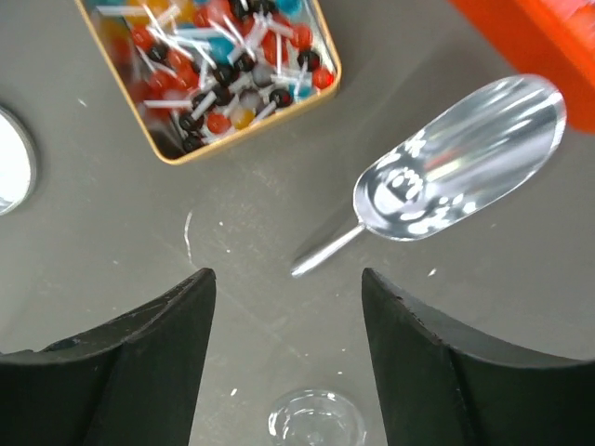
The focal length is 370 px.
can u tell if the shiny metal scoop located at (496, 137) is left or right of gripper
right
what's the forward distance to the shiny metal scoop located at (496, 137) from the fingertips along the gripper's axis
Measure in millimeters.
71 mm
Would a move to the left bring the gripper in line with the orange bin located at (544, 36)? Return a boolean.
false
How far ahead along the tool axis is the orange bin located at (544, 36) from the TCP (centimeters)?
10.7 cm
